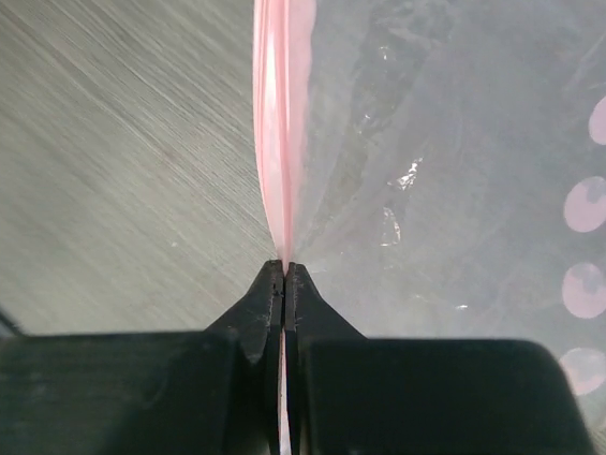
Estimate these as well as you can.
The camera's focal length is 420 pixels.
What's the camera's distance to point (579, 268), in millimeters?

Roughly 275 mm

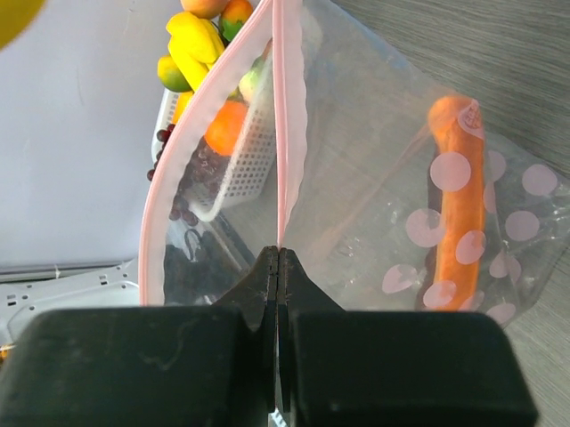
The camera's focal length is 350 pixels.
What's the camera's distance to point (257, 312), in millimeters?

Roughly 78 mm

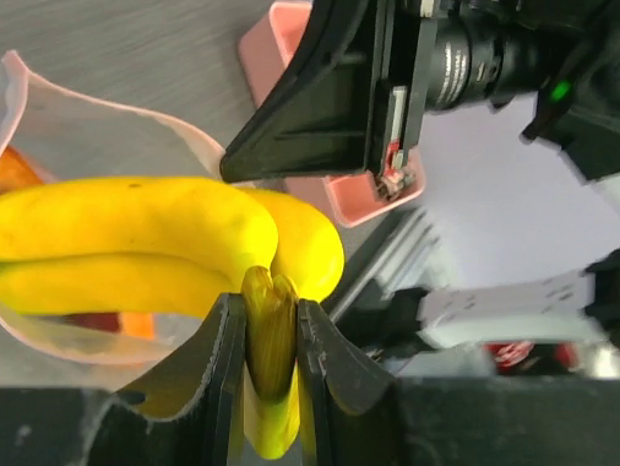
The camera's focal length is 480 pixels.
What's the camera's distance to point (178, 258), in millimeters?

Roughly 213 mm

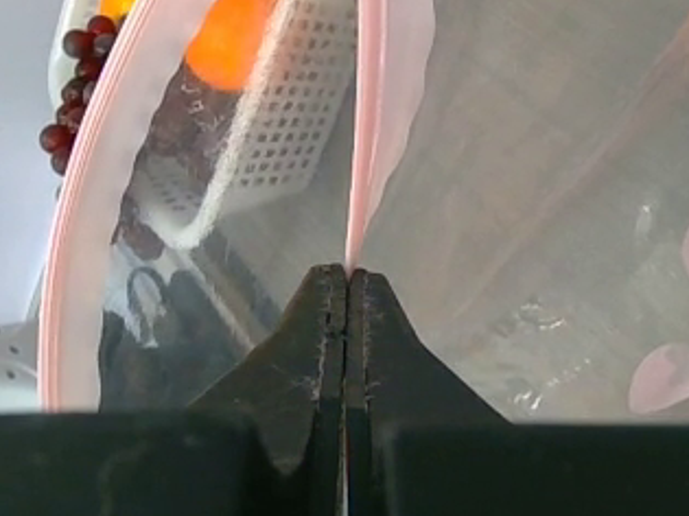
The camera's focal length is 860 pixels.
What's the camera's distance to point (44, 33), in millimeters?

Roughly 741 mm

